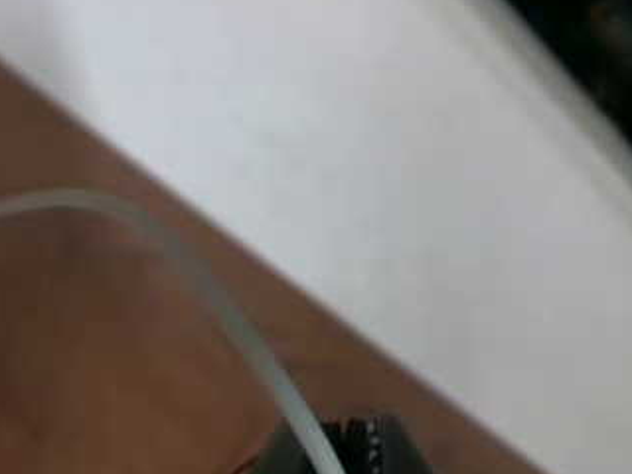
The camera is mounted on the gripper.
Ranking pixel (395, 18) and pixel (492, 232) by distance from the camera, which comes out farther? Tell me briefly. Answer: Of pixel (395, 18) and pixel (492, 232), the one sitting further away is pixel (492, 232).
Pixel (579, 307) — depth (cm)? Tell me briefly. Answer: From the viewpoint of this photo, pixel (579, 307) is 68.6 centimeters away.
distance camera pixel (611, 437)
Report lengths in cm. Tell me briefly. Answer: From the lens, pixel (611, 437) is about 84.6 centimeters away.
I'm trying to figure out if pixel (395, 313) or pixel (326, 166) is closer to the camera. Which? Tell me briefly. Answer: Of pixel (326, 166) and pixel (395, 313), the one nearer the lens is pixel (326, 166).
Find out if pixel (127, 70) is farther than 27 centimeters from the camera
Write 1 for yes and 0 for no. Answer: 1
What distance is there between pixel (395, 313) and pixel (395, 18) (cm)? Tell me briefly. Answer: Between pixel (395, 313) and pixel (395, 18), the distance is 37.2 centimeters.
